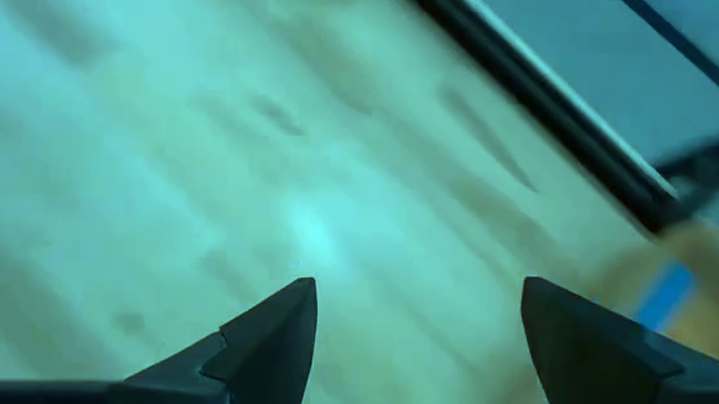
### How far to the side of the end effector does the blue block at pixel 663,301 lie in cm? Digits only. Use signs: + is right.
17.5

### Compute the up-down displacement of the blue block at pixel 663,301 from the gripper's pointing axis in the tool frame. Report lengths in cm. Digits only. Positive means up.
-8.5

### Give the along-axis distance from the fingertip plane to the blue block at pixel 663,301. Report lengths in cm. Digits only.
13.9

